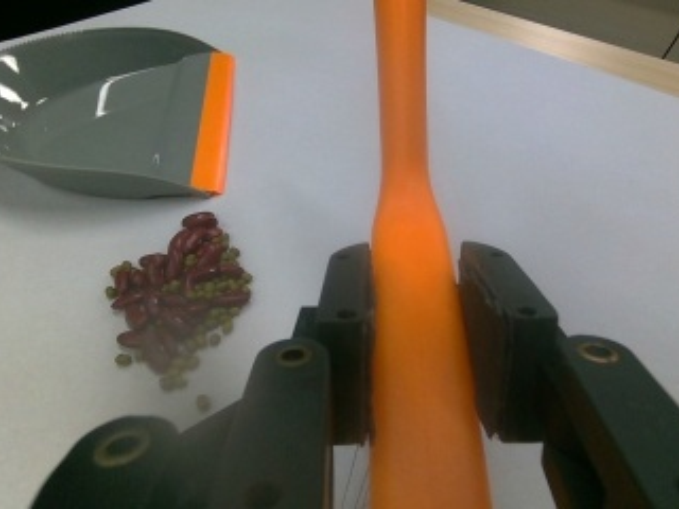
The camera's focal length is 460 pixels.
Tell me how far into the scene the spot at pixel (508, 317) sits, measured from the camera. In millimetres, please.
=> 74
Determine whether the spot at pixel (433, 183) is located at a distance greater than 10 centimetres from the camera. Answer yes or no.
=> Yes
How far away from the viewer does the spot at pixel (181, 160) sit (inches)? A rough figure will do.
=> 11
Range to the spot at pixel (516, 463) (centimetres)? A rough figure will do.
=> 14
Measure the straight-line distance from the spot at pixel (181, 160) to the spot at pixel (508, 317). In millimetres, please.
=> 241
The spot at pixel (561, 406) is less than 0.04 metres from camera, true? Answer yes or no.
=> No
